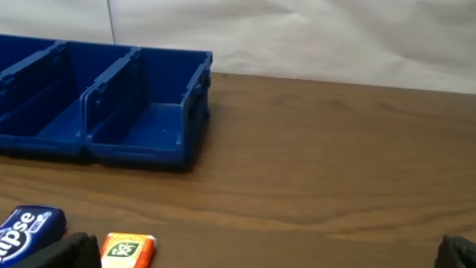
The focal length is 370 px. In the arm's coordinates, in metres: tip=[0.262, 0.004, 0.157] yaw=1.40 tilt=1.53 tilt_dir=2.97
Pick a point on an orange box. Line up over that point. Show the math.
Orange box: at (121, 261)
Where the gripper would land: below the picture
Offset right in the picture: about -0.101 m
Offset up in the picture: about 0.100 m
Picture right, in the arm's axes = (cos(yaw), sin(yaw)) = (cos(1.40), sin(1.40)) = (0.170, 0.985)
Picture up, in the arm's axes = (-sin(yaw), cos(yaw)) = (-0.985, 0.170)
Move = offset right * picture right + offset up * picture up = -0.101 * (0.170, 0.985) + 0.100 * (-0.985, 0.170) = (-0.116, -0.082) m
New position = tip + move = (0.262, 0.004) + (-0.116, -0.082) = (0.146, -0.078) m
Distance to move = sqrt((-0.116)^2 + (-0.082)^2) = 0.142 m
Lined up to begin with (within 0.02 m)? 0.142 >= 0.02, so no
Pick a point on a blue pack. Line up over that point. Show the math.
Blue pack: at (8, 245)
Where the gripper would land: below the picture
Offset right in the picture: about -0.181 m
Offset up in the picture: about 0.103 m
Picture right, in the arm's axes = (cos(yaw), sin(yaw)) = (cos(1.40), sin(1.40)) = (0.170, 0.985)
Picture up, in the arm's axes = (-sin(yaw), cos(yaw)) = (-0.985, 0.170)
Move = offset right * picture right + offset up * picture up = -0.181 * (0.170, 0.985) + 0.103 * (-0.985, 0.170) = (-0.132, -0.161) m
New position = tip + move = (0.262, 0.004) + (-0.132, -0.161) = (0.130, -0.157) m
Distance to move = sqrt((-0.132)^2 + (-0.161)^2) = 0.208 m
Lined up to begin with (within 0.02 m)? 0.208 >= 0.02, so no
